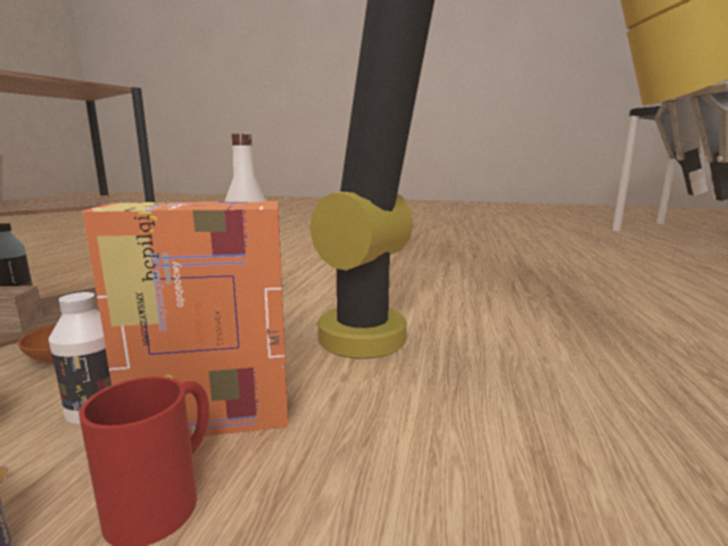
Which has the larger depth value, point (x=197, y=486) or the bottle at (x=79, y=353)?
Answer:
The bottle at (x=79, y=353), I'd say.
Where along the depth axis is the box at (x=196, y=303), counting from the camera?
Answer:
Close to 37.3 centimeters.
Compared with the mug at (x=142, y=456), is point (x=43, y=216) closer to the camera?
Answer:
nope
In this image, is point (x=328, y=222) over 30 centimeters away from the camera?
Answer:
yep
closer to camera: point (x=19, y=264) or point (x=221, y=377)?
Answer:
Point (x=221, y=377) sits closer.
